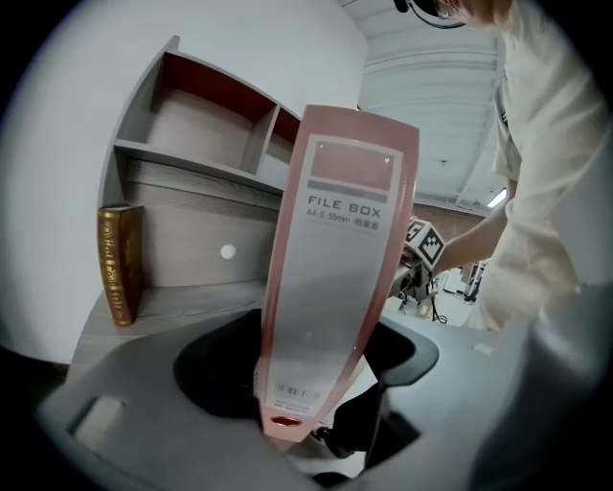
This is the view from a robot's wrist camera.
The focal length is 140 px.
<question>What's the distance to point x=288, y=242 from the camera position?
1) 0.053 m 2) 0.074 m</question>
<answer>2</answer>
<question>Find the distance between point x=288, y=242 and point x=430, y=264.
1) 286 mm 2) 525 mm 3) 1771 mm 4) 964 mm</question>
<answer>1</answer>
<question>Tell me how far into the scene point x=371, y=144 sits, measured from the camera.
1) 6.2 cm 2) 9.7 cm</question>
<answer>1</answer>
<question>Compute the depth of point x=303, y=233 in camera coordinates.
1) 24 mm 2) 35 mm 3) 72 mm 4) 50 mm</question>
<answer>3</answer>
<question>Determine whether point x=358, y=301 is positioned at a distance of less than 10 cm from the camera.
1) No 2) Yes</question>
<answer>2</answer>
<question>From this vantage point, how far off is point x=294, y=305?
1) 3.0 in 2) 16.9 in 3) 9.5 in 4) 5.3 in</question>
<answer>1</answer>
